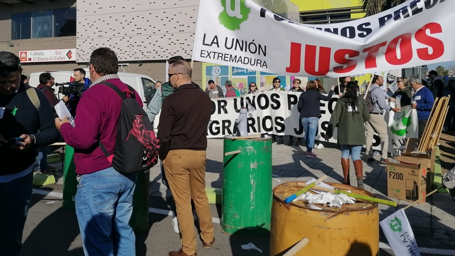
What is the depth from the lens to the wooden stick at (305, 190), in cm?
278.1
